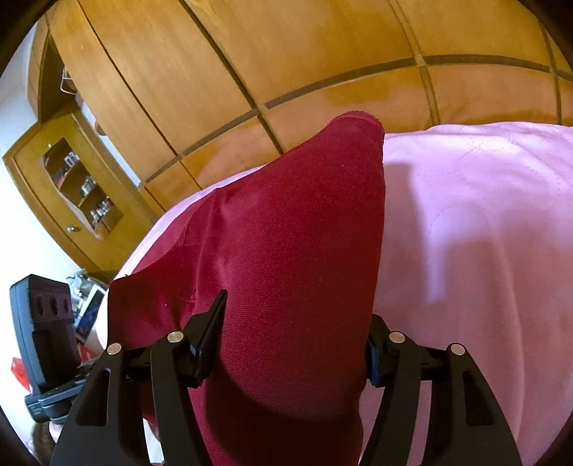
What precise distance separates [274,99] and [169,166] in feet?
1.666

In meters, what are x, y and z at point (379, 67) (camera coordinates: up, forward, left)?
(0.337, 0.306, -0.182)

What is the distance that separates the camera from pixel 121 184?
1.674 m

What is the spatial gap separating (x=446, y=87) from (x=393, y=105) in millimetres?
131

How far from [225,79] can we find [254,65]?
0.089 m

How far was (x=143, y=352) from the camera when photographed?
2.77 inches

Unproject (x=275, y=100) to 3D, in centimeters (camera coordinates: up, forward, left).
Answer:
(32.7, 44.7, 2.5)

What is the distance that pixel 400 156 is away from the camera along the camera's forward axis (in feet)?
0.907

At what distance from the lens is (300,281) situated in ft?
0.285

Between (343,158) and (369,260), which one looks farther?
(343,158)

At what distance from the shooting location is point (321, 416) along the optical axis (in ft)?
0.205

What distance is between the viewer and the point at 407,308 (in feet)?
0.461

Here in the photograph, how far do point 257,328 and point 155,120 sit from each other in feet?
2.600

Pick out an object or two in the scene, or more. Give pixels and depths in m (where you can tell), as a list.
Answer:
- cloth [294, 251]: 0.094 m
- small cabinet [72, 189]

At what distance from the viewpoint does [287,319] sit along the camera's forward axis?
0.080m

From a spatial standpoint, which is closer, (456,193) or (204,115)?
(456,193)

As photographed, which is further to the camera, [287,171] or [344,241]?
[287,171]

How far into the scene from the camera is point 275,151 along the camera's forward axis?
563 mm
